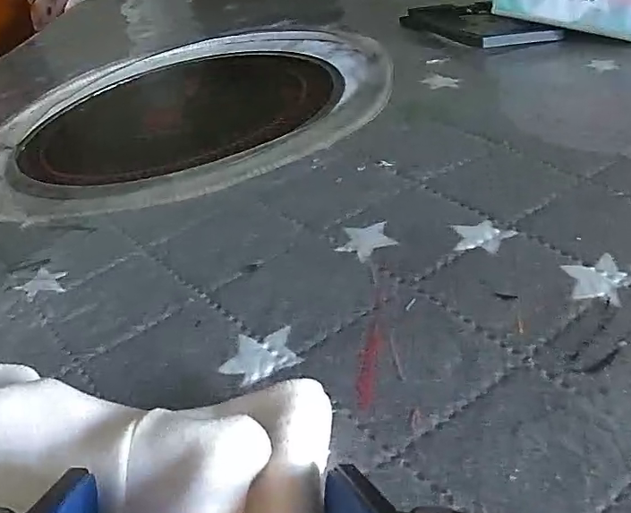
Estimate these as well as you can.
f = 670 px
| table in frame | 1 |
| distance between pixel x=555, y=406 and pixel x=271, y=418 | 9.1 cm |
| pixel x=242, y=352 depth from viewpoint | 22.6 cm |
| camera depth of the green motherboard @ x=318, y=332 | not in this picture |
